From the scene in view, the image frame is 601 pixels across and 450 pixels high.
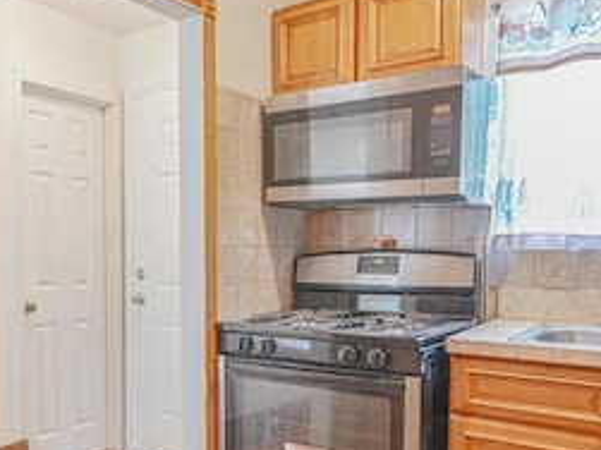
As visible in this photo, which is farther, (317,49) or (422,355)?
(317,49)

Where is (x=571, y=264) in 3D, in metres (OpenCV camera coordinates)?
(0.92, 0.15, 2.34)

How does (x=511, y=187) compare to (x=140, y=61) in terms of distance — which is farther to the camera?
(x=140, y=61)

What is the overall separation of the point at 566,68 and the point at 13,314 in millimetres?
2467

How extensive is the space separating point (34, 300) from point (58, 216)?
1.46ft

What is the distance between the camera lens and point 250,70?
2.53 meters

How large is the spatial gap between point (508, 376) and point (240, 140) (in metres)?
1.26

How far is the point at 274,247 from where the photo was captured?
8.52ft

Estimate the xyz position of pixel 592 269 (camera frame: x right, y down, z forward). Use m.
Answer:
(0.97, 0.17, 2.31)

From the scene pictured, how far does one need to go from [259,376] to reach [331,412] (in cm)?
28

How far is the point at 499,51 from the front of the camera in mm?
2465

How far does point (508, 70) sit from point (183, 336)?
1.50m

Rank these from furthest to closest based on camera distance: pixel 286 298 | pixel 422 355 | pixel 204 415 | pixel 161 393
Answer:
pixel 161 393 → pixel 286 298 → pixel 204 415 → pixel 422 355

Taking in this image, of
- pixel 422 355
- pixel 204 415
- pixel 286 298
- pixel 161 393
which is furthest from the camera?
pixel 161 393

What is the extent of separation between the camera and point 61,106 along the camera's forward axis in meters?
3.17

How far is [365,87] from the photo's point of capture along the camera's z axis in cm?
233

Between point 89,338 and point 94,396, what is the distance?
318mm

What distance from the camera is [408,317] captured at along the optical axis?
2368mm

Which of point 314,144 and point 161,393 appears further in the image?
point 161,393

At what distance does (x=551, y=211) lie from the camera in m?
2.34

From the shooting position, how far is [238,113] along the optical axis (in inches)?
96.3

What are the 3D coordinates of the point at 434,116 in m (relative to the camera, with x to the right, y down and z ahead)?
(0.42, -0.35, 2.21)

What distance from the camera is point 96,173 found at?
3.33 metres
